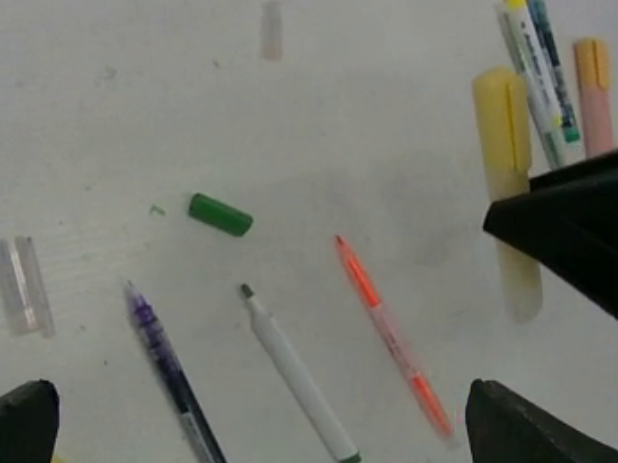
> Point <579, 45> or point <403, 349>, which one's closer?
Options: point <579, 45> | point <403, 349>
point <403, 349>
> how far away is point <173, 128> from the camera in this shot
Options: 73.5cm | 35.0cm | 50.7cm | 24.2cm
35.0cm
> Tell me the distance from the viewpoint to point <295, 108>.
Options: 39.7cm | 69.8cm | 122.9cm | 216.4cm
39.7cm
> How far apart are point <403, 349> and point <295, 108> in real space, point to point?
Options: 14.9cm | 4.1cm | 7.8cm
14.9cm
